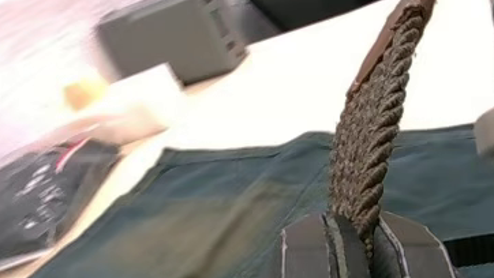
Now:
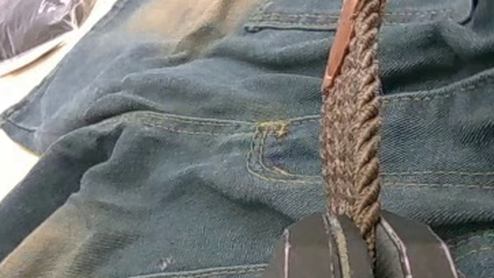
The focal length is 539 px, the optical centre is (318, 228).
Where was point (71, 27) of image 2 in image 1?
[48, 245]
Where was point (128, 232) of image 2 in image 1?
out of view
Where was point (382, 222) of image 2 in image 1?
on the gripper
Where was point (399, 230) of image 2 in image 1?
on the gripper
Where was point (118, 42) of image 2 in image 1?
out of view
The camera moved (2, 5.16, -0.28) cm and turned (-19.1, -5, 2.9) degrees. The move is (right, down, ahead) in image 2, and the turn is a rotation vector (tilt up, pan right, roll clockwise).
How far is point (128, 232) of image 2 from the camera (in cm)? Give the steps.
In image 1: out of view, so can't triangulate
Depth ≈ 26.3 cm
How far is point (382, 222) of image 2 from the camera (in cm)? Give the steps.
In image 1: it moves with the camera, so can't triangulate
Depth ≈ 8.5 cm
